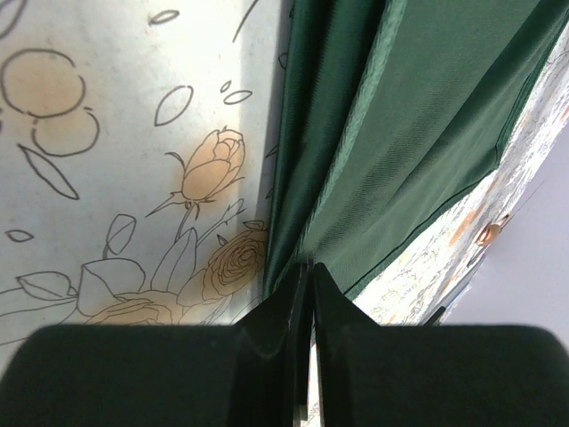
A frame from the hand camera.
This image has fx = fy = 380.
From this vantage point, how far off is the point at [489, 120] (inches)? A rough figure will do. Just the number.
9
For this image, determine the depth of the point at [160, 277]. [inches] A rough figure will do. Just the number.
4
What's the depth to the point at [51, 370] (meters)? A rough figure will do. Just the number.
0.03
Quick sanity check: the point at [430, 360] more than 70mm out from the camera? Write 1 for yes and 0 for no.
0
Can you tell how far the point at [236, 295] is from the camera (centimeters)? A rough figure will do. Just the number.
13
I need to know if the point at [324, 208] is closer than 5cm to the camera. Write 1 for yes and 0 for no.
0
